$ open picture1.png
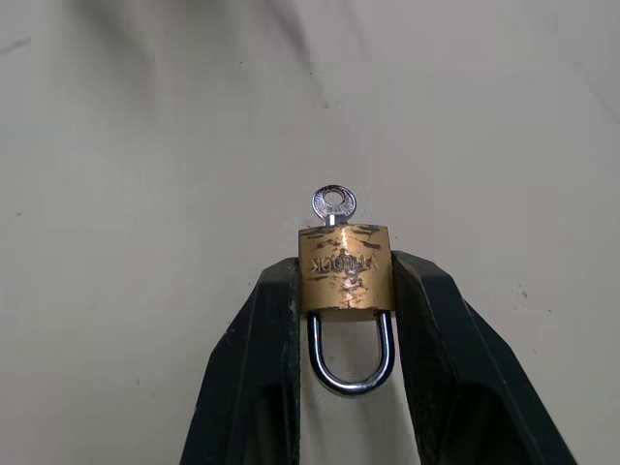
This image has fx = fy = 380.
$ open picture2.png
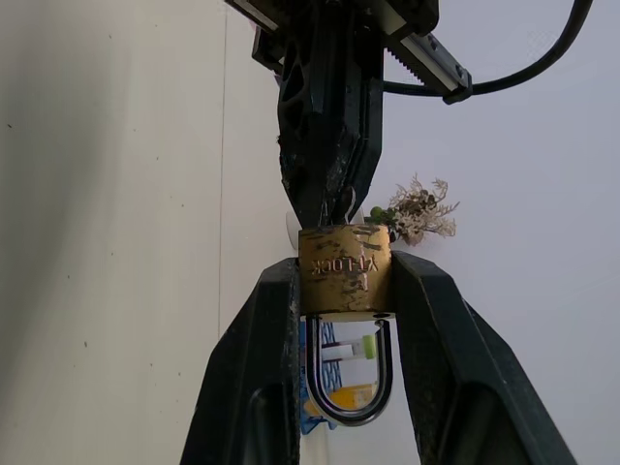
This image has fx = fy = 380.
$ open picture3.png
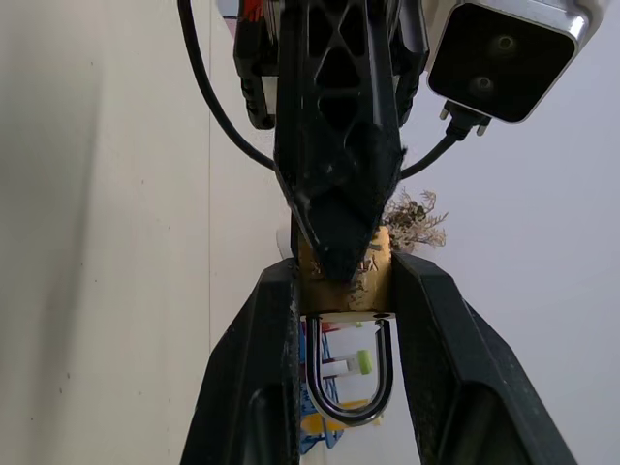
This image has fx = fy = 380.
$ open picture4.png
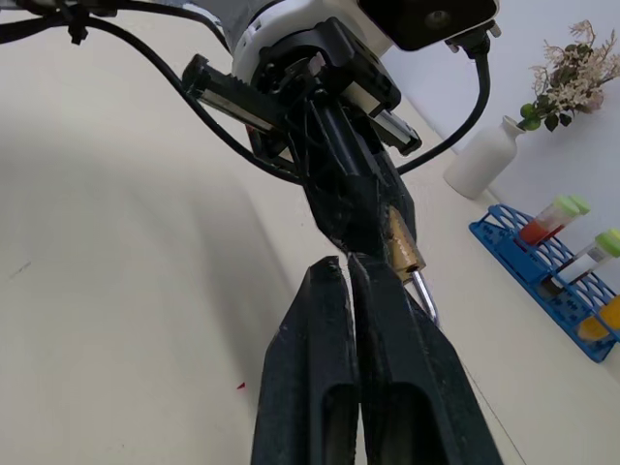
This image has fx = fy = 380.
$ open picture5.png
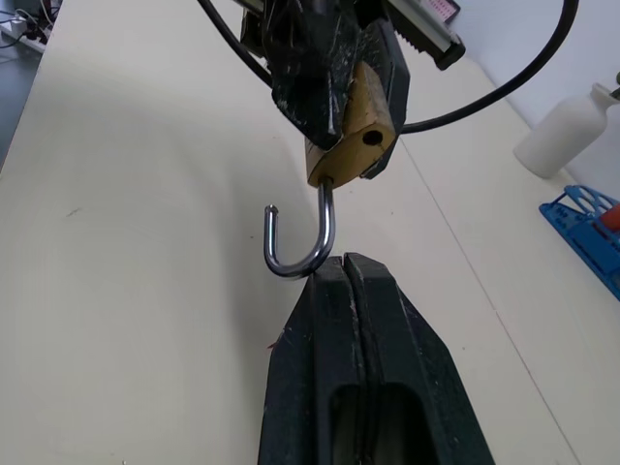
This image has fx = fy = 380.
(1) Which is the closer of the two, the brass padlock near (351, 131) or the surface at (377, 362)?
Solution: The surface at (377, 362).
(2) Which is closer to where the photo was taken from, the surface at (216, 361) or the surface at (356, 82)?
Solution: The surface at (356, 82).
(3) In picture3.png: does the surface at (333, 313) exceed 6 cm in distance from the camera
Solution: Yes.
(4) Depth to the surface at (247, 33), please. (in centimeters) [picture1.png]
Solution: Roughly 17.3 cm.
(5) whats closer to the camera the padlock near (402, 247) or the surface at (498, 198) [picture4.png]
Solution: The padlock near (402, 247).
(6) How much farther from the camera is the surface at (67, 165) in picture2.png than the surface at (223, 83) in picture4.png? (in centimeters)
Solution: 9.5 cm.
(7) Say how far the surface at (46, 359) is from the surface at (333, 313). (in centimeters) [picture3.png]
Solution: Roughly 17.4 cm.
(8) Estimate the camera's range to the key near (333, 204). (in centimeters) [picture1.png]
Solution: Roughly 11.1 cm.
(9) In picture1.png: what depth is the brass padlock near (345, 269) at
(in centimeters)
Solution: Roughly 9.1 cm.
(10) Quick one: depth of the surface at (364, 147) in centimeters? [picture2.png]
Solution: Roughly 11.8 cm.
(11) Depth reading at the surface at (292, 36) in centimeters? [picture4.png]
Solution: Roughly 14.8 cm.
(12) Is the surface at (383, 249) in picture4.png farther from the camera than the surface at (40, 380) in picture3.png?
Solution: No.
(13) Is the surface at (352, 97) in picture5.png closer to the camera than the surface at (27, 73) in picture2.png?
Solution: Yes.
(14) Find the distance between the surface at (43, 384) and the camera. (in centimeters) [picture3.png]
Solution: Roughly 18.3 cm.
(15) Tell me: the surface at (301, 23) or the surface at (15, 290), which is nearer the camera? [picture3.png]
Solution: The surface at (301, 23).
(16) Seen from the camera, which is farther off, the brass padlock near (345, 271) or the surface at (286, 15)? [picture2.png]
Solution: The surface at (286, 15).
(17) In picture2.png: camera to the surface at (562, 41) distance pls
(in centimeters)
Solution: Roughly 13.1 cm.
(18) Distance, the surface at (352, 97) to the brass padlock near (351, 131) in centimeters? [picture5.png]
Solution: Roughly 0.9 cm.
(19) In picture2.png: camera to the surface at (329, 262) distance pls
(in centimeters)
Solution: Roughly 9.5 cm.
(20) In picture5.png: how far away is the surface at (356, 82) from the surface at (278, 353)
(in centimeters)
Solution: Roughly 6.3 cm.
